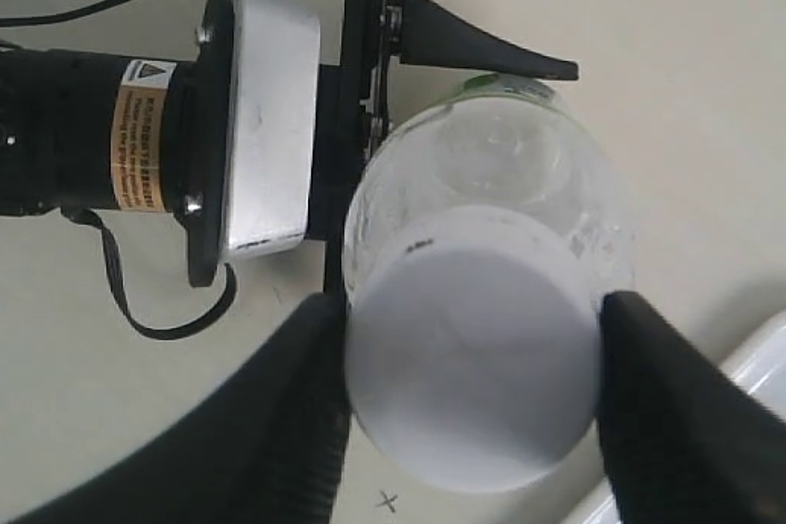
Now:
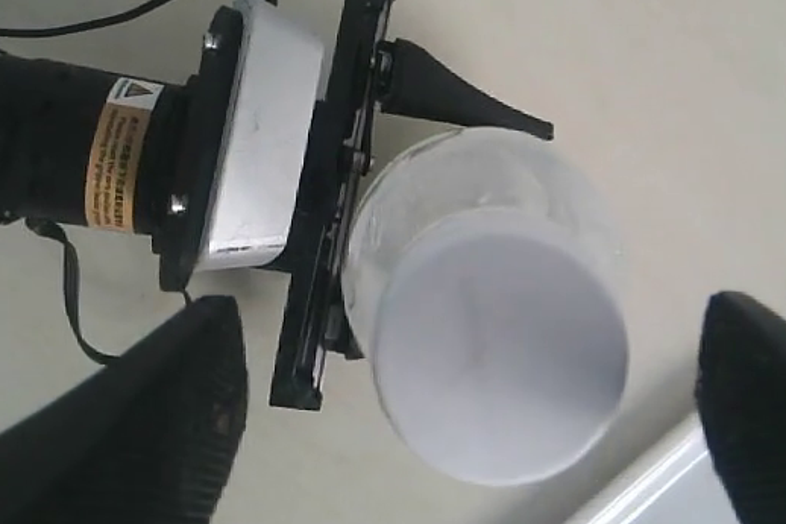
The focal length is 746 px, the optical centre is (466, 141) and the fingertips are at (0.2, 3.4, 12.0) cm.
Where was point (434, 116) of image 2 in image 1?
[453, 64]
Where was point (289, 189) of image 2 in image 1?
[299, 179]
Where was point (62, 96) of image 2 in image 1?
[77, 83]
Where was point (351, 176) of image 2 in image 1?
[370, 142]
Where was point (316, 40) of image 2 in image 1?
[312, 20]
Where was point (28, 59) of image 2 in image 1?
[40, 51]
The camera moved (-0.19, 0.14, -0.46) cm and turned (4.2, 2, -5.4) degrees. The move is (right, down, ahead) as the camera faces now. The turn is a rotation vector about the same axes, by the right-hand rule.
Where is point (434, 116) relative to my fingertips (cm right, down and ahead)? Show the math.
Match in image 1: (453, 64)
Lens distortion: small
Corrected for the turn = (453, 64) rotated by (-4.2, -2, 5.4) degrees = (432, 117)
Parallax in x = 432 - 434 = -2 px, too small to triangulate
Depth: about 28.5 cm
Right of the camera = (x - centre x) * depth / focal length = (434 - 466) * 28.5 / 746 = -1.2 cm
Down from the camera = (y - centre y) * depth / focal length = (116 - 141) * 28.5 / 746 = -1.0 cm
Offset = (right, down, depth) - fingertips = (-1.2, -1.0, 28.5) - (0.2, 3.4, 12.0) = (-1.4, -4.4, 16.5) cm
Between the fingers? no
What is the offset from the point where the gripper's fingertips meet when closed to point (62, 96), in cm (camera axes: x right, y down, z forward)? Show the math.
Match in image 1: (77, 83)
Lens distortion: small, but the point shifts too little to triangulate reliably
Depth: about 25.4 cm
Right of the camera: about -13.6 cm
Down from the camera: about -1.5 cm
Offset = (right, down, depth) - fingertips = (-13.6, -1.5, 25.4) - (0.2, 3.4, 12.0) = (-13.8, -4.9, 13.4) cm
Between the fingers? no
